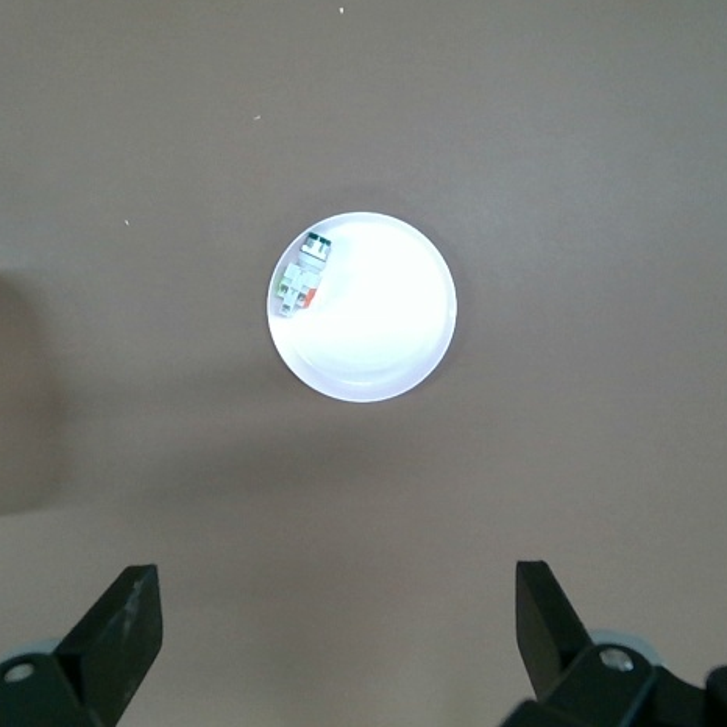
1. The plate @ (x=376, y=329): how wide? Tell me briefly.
Best guess: 0.184 metres.
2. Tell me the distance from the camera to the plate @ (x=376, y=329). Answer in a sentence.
The depth is 0.602 metres.
